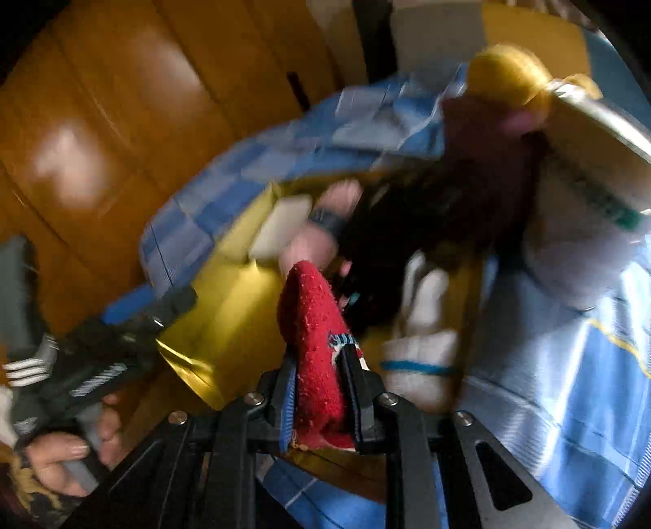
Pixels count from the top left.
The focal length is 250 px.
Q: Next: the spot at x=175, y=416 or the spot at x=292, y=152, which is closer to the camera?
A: The spot at x=175, y=416.
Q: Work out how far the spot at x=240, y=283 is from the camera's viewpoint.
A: 31 cm.
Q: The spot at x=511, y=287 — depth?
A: 18 cm.
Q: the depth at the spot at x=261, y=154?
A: 58 cm.
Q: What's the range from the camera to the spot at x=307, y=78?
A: 94 cm.
